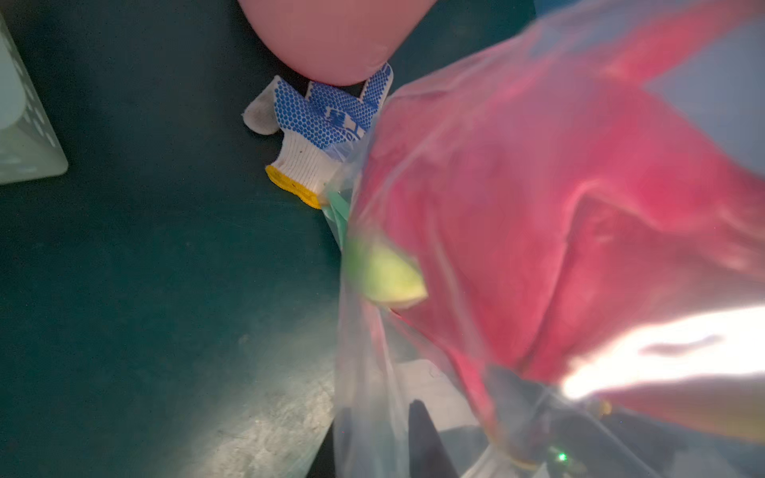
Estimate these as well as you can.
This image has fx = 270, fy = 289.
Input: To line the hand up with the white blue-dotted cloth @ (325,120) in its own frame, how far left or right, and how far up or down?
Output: The gripper should go 0.052 m to the left and 0.078 m up.
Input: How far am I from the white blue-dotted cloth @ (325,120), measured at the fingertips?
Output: About 0.242 m straight-line.
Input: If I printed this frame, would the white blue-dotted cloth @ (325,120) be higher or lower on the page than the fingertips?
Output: In the frame, the white blue-dotted cloth @ (325,120) appears higher than the fingertips.
